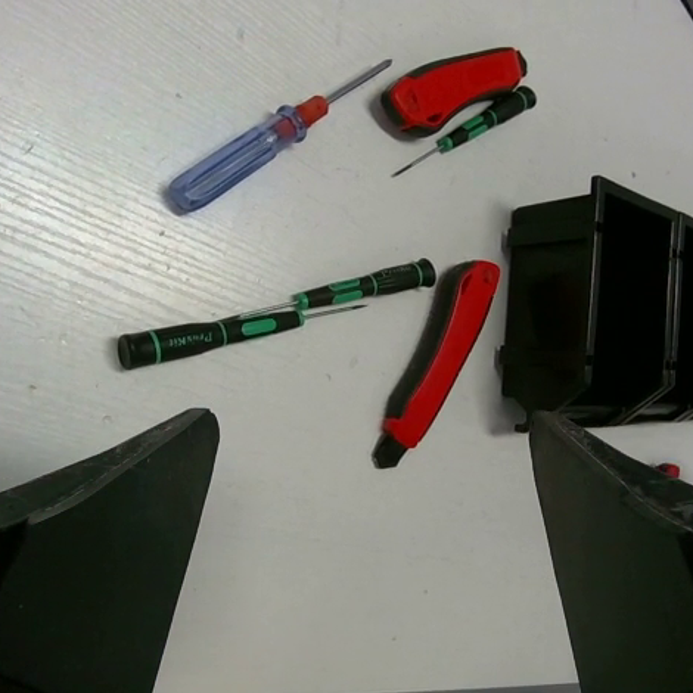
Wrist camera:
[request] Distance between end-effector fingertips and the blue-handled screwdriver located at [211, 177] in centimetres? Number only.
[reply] 18.9
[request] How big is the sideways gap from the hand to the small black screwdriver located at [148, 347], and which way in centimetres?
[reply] left by 10.8
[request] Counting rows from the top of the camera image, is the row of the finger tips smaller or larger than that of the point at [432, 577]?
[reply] smaller
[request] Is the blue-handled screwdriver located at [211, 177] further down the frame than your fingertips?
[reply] no
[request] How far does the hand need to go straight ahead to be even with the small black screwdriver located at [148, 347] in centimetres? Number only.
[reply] 9.1
